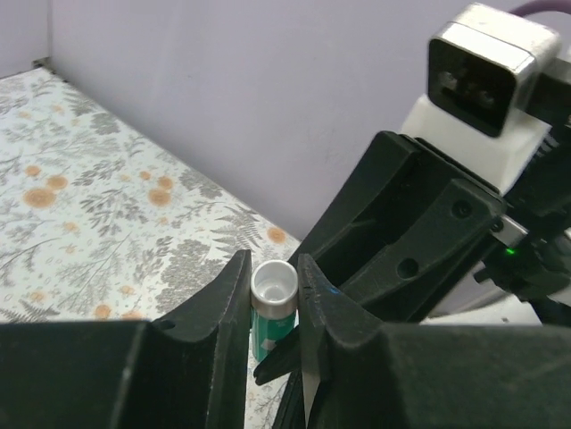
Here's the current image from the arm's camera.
Query: distance camera pixel (345, 25)
In inches, please. Round it. Tell me briefly.
Result: Roughly 20 inches.
Query: Pick the farther one: pixel (374, 127) or pixel (492, 75). Answer in a sentence.
Result: Pixel (374, 127) is deeper.
Query: Please tell me the depth of pixel (70, 18) as seen from the camera. In inches, please. Round it. Tell me briefly.
Result: 26 inches or so.
Query: what's the real distance pixel (16, 306) to pixel (70, 18)
In inches, please. Round it. Answer in a sentence.
Result: I'd say 21 inches.
Query: Is it the case that pixel (232, 169) lies farther from the camera than pixel (16, 306)? Write 1 for yes and 0 for no.
Result: 1
Query: Tell me the distance from the camera to pixel (468, 49). In inches, please. Round it. Tell me briefly.
Result: Estimated at 5 inches.
Query: how far pixel (374, 127) from pixel (492, 75)
In inches, please. Round it. Tell me briefly.
Result: Roughly 18 inches in a straight line.
